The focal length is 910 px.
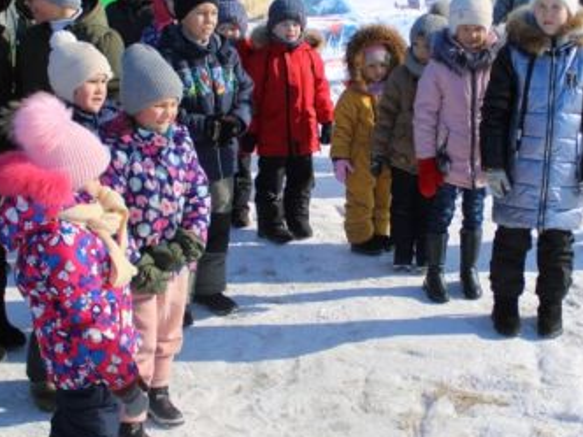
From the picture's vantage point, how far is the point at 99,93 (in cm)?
334

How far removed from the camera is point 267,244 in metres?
5.46

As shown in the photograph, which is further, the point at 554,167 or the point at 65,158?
the point at 554,167

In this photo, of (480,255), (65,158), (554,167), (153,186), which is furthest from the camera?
(480,255)

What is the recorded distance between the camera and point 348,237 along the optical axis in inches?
210

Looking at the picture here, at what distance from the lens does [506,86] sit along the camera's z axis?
3.96m

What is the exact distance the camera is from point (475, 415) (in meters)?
3.55

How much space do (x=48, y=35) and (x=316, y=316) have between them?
180 cm

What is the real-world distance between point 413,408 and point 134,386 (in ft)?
3.71

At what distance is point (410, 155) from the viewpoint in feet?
15.7

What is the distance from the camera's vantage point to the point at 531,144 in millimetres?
3969

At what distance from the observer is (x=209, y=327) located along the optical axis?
4.40 m

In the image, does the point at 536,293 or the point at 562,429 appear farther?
the point at 536,293

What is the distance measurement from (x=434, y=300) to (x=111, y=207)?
86.9 inches

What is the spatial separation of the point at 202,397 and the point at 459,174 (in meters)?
1.64

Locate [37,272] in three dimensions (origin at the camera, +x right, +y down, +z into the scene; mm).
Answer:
(-713, 151, 2666)

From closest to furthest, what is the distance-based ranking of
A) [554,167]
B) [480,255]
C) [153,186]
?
[153,186] < [554,167] < [480,255]

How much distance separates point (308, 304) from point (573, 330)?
1.32 m

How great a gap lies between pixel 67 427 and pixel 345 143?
282cm

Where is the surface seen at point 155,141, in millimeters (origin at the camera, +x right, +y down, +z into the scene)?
(-474, -274, 3236)

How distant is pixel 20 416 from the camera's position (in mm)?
3665

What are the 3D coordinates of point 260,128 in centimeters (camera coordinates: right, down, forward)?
(-17, -52, 524)

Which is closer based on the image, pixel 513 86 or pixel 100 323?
pixel 100 323
